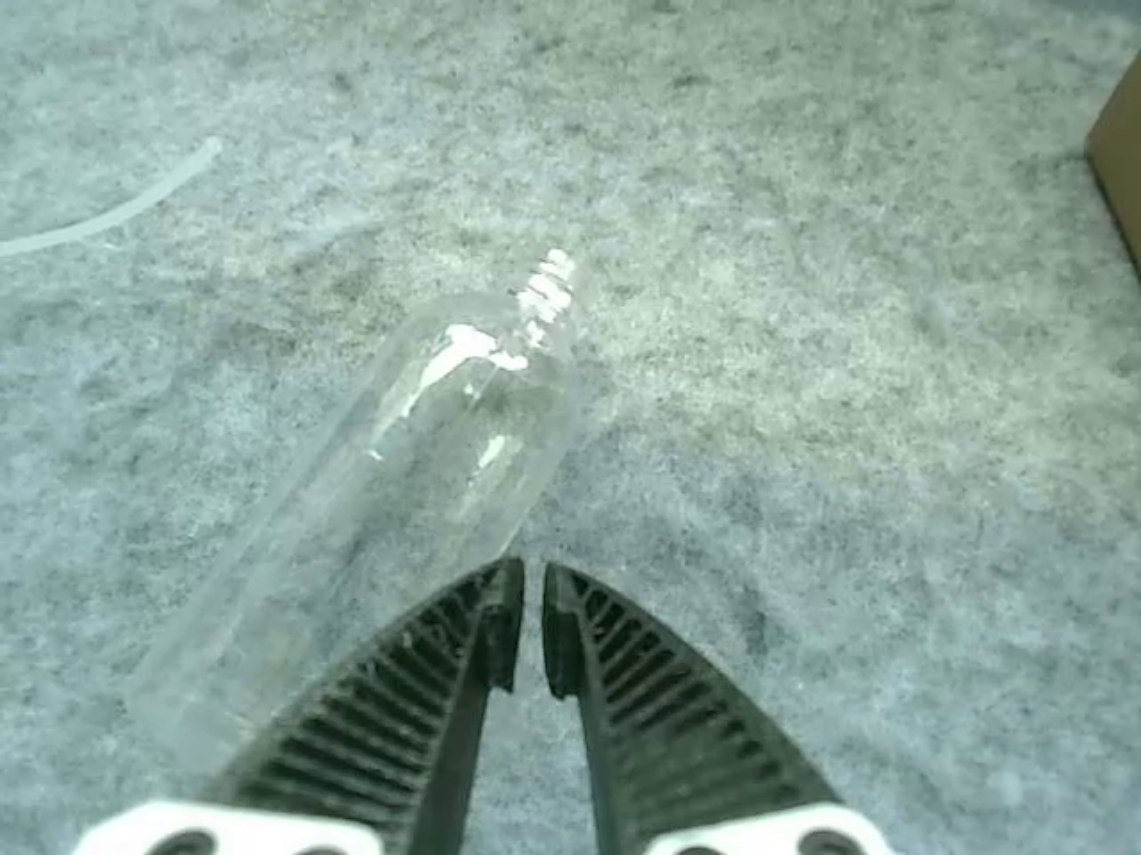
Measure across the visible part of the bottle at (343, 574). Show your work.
Actual size ≈ 13.3 cm
Edges: (194, 768), (576, 275)
Size in pixels = √((576 - 194)² + (768 - 275)²) = 624 px
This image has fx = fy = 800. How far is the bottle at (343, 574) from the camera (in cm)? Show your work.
Distance from the camera = focal length × actual size / size in pixels = 800 × 13.3 / 624 = 17.1 cm
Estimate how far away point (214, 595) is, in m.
0.172
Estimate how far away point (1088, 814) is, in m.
0.145
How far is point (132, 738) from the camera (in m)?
0.162
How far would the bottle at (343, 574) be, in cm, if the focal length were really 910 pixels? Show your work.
Distance from the camera = focal length × actual size / size in pixels = 910 × 13.3 / 624 = 19.4 cm
